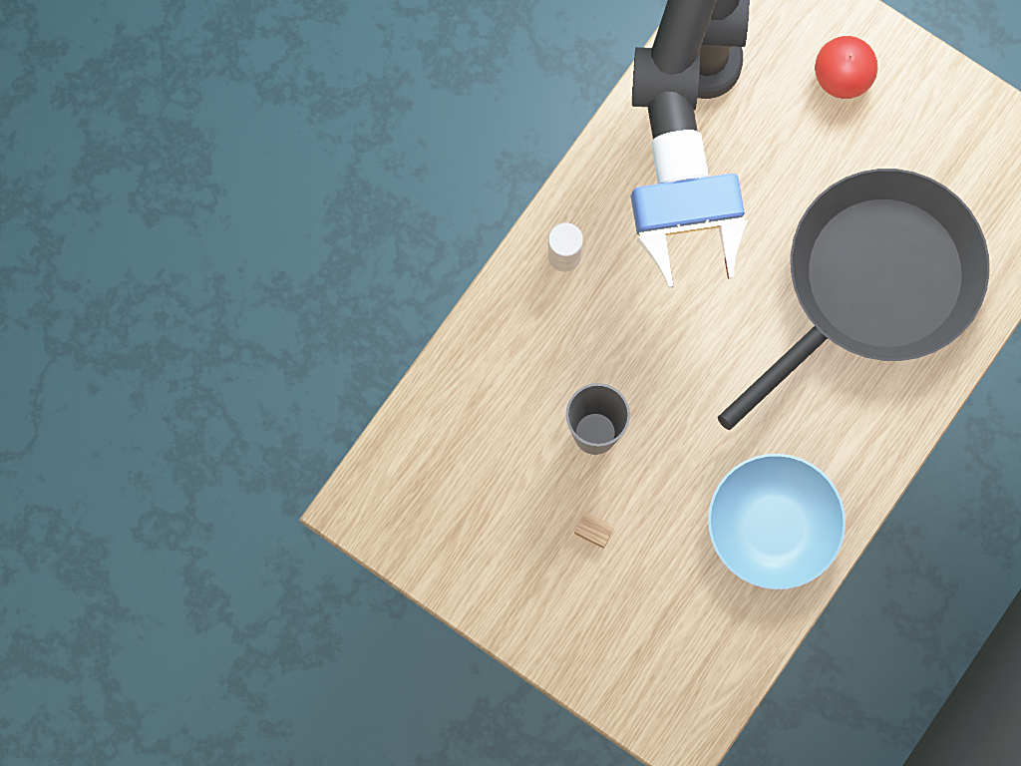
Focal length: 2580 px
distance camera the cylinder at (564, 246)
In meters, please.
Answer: 3.08 m.
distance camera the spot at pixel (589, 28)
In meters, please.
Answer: 3.93 m.
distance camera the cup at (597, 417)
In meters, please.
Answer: 3.11 m.
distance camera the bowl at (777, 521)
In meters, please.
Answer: 3.08 m.
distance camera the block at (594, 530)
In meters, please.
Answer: 3.07 m.
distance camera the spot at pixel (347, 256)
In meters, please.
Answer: 3.85 m.
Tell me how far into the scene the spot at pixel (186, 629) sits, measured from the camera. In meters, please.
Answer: 3.73 m.
